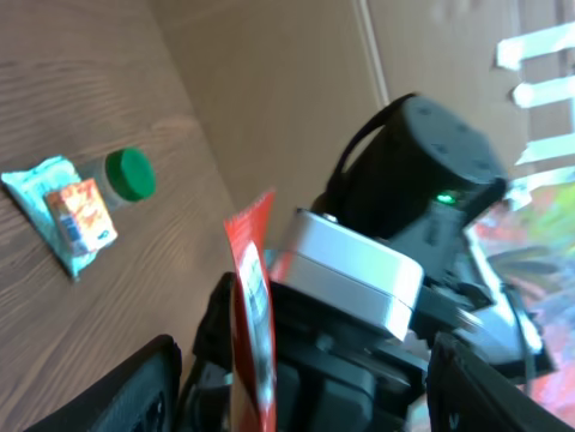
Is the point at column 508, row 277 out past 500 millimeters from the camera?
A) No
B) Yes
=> B
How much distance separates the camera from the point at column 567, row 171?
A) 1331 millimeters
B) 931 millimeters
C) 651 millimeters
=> B
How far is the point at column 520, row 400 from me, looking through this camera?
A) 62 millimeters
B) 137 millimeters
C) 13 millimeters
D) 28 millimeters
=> A
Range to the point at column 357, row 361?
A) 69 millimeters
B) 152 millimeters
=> B
